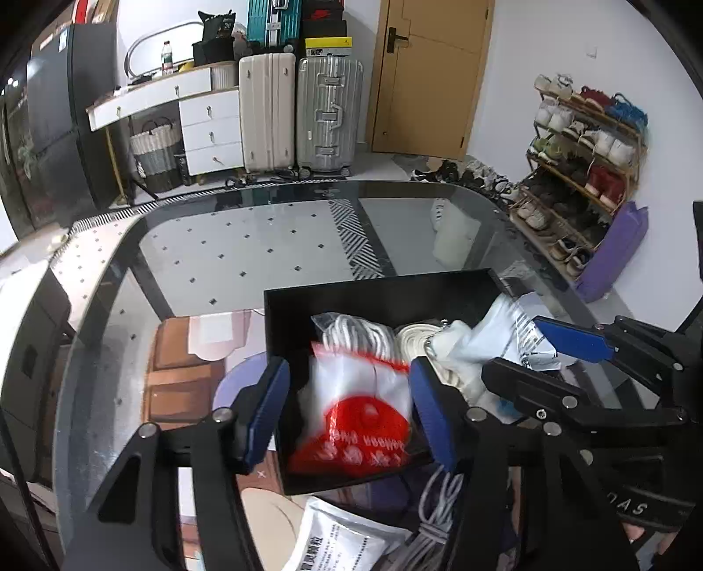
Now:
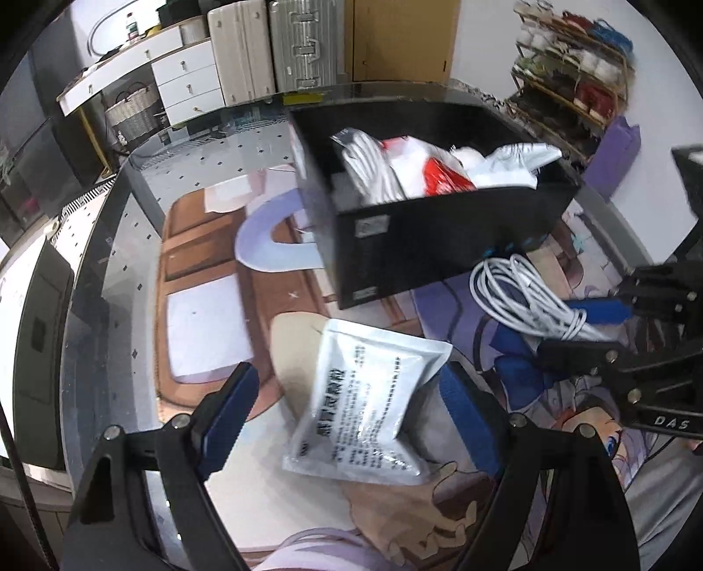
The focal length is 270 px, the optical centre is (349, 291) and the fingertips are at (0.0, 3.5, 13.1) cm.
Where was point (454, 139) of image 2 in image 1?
[447, 308]
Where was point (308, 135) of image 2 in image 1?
[279, 321]
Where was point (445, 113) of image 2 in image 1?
[439, 287]
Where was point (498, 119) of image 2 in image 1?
[495, 278]
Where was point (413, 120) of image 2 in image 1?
[403, 299]
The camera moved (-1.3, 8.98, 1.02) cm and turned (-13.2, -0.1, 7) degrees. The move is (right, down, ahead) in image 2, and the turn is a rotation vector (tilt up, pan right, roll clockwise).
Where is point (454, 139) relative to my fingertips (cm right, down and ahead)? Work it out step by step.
Same point in image 1: (447, 308)
Lens distortion: too large to triangulate
Depth ≈ 20.1 cm
Right of the camera ≈ 9.4 cm
Down from the camera ≈ -13.7 cm
From the fingertips = (right, down, depth) − fingertips = (9.4, -13.7, 20.1) − (0.0, 3.5, 13.1) = (9.4, -17.2, 7.0) cm
Would the fingertips close on that exact spot? no
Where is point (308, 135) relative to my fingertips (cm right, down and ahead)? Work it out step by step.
Same point in image 1: (279, 321)
Lens distortion: too large to triangulate
Depth ≈ 16.2 cm
Right of the camera ≈ -2.8 cm
Down from the camera ≈ -10.7 cm
From the fingertips = (right, down, depth) − fingertips = (-2.8, -10.7, 16.2) − (0.0, 3.5, 13.1) = (-2.8, -14.2, 3.1) cm
Would the fingertips close on that exact spot? no
